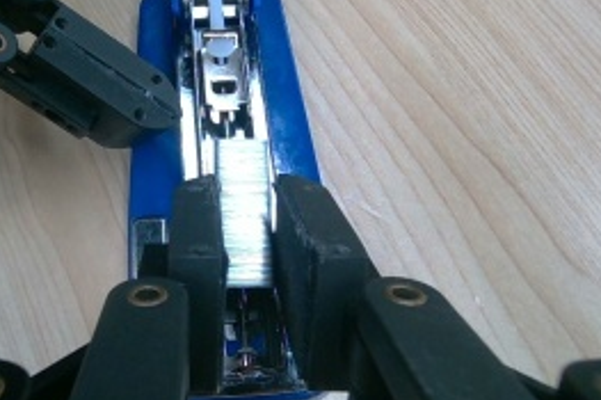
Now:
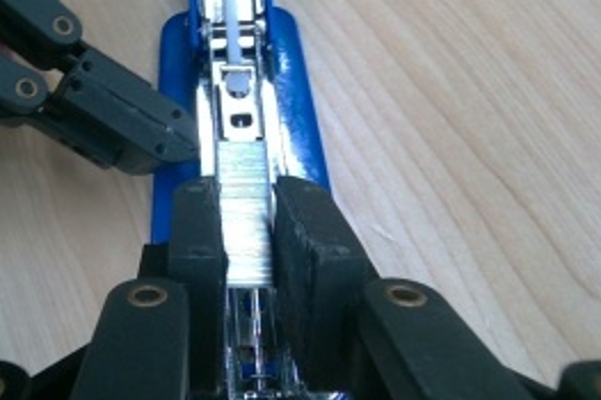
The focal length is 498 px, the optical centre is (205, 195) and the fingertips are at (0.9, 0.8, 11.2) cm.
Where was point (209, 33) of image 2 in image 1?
out of view
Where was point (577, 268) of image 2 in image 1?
[565, 245]
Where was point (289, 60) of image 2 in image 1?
[272, 36]
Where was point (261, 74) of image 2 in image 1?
[245, 42]
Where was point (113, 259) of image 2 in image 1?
[87, 238]
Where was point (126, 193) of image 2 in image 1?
[102, 168]
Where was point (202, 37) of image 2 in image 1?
[183, 4]
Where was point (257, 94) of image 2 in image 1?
[240, 62]
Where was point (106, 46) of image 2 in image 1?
[81, 12]
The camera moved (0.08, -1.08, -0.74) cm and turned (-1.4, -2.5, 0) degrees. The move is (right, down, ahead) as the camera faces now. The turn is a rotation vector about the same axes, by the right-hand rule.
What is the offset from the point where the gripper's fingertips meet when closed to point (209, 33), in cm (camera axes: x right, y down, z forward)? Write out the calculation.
Same point in image 1: out of view, so can't triangulate
Estimated depth ≈ 14.7 cm
Right of the camera = (x − centre x) × depth / focal length = (209 − 205) × 14.7 / 498 = 0.1 cm
Down from the camera = (y − centre y) × depth / focal length = (33 − 195) × 14.7 / 498 = -4.8 cm
Offset = (right, down, depth) − fingertips = (0.1, -4.8, 14.7) − (0.9, 0.8, 11.2) = (-0.8, -5.6, 3.5) cm
Between the fingers? no
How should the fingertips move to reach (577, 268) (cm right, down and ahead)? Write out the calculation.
Same point in image 1: (565, 245)
Lens distortion: small
Corrected for the turn = (565, 245) rotated by (1.4, 2.5, 0) degrees = (598, 234)
Disparity in y = 234 − 268 = -34 px
Pixels from centre = 234 − 195 = 39 px
Depth = (focal length × move down − pixels from centre × move ahead) / disparity = (498 × (-1.08) − 39 × (-0.74)) / (-34) = (-537.84 − (-28.86)) / (-34) = -508.98 / (-34) = 15.0 cm
Right of the camera = (x − centre x) × depth / focal length = (577 − 205) × 15.0 / 498 = 11.2 cm
Down from the camera = (y − centre y) × depth / focal length = (268 − 195) × 15.0 / 498 = 2.2 cm
Offset = (right, down, depth) − fingertips = (11.2, 2.2, 15.0) − (0.9, 0.8, 11.2) = (10.3, 1.4, 3.8) cm
Between the fingers? no
